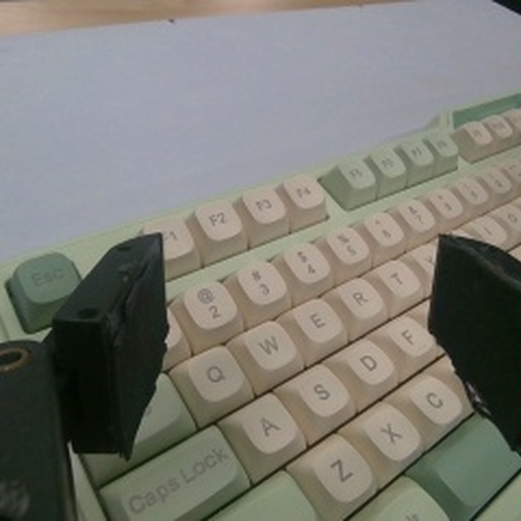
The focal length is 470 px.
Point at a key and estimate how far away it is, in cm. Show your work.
Position in the image: (263, 433)
Endpoints: (247, 407), (281, 465)
Size in pixels = √((281 - 247)² + (465 - 407)²) = 67 px
Physical size ≈ 1.7 cm
Depth = focal length · physical size / size in pixels = 470 · 1.7 / 67 = 11.9 cm
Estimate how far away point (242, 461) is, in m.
0.117
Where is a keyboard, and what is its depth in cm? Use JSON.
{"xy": [311, 424], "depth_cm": 12.6}
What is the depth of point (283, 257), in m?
0.156
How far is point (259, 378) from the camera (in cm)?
13.2
